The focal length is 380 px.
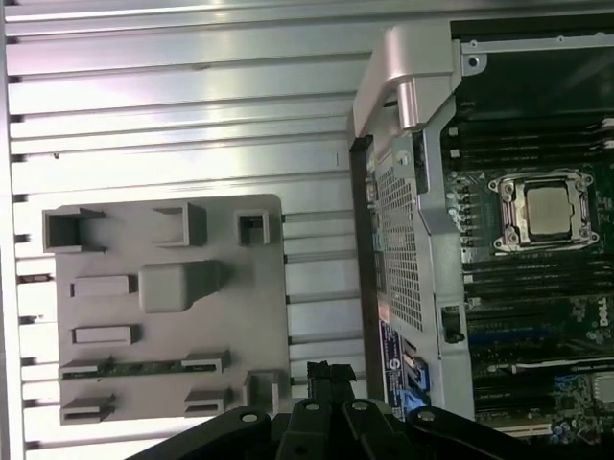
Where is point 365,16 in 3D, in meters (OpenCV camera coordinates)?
(0.061, -0.223, 0.383)

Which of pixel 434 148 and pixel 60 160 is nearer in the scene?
pixel 434 148

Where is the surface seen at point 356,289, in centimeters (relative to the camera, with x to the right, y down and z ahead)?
(5.0, 5.3, 37.2)

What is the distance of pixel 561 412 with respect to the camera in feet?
1.16

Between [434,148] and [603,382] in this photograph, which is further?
[603,382]

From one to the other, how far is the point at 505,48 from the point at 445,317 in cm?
15.5

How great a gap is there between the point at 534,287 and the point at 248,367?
0.28 m

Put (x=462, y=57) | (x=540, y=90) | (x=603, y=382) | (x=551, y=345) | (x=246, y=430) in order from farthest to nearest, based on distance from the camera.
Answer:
(x=603, y=382) > (x=551, y=345) > (x=540, y=90) > (x=462, y=57) > (x=246, y=430)

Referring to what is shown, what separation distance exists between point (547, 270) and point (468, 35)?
24.8cm

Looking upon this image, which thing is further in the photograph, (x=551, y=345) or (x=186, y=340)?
(x=186, y=340)

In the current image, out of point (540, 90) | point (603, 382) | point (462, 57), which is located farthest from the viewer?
point (603, 382)

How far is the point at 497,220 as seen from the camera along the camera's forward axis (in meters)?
0.36

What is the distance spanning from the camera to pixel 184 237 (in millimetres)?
326

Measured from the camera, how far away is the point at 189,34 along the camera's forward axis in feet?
1.25

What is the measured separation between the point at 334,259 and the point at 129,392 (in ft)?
0.76

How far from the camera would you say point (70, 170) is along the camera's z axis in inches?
14.64

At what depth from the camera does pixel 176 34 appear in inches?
14.93

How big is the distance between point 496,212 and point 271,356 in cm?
25.4

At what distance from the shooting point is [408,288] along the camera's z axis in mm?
255

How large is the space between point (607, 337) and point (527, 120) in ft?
0.73

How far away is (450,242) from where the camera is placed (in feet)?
0.67

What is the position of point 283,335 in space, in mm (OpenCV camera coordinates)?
(-21, 96, 365)

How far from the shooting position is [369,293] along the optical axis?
35.5 cm
